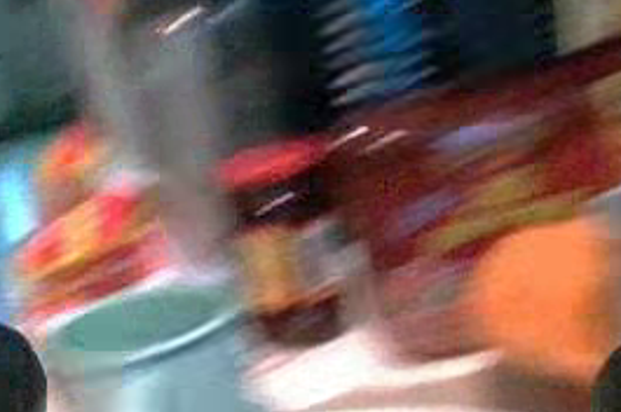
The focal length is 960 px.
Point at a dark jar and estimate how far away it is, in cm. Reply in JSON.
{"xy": [273, 183], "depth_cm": 50.1}
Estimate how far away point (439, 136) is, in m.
0.45
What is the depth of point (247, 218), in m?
0.51
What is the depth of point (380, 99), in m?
0.62
